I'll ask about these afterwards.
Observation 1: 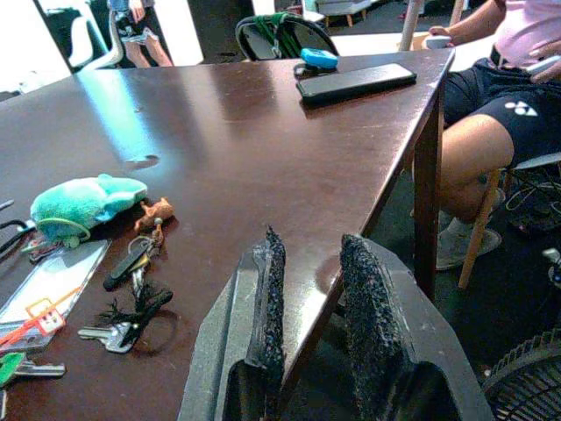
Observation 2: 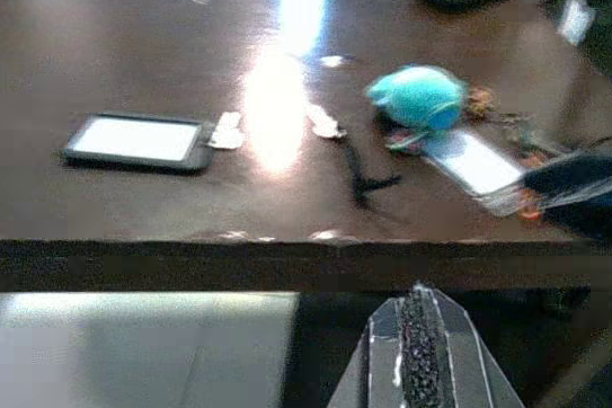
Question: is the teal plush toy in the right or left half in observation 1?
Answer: left

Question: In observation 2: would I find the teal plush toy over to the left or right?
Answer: right

